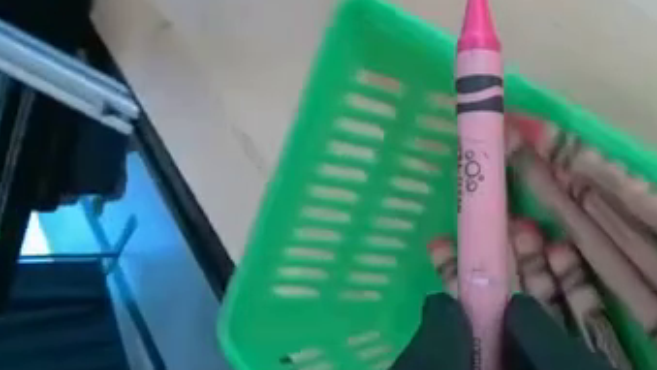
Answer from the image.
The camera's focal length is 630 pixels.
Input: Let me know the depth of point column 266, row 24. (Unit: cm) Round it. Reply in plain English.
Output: The distance between the lens and point column 266, row 24 is 30 centimeters.
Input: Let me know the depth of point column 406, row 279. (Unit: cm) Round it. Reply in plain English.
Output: The distance between the lens and point column 406, row 279 is 21 centimeters.
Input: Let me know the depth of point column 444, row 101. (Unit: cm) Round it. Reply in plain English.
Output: The distance between the lens and point column 444, row 101 is 18 centimeters.
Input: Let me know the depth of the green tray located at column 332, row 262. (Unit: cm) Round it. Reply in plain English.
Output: The distance between the lens and the green tray located at column 332, row 262 is 20 centimeters.
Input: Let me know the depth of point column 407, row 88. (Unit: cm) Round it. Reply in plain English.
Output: The distance between the lens and point column 407, row 88 is 18 centimeters.
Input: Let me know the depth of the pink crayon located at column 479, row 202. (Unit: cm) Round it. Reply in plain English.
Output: The distance between the lens and the pink crayon located at column 479, row 202 is 10 centimeters.
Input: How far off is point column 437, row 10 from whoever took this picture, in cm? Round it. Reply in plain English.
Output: The distance from the camera to point column 437, row 10 is 21 centimeters.
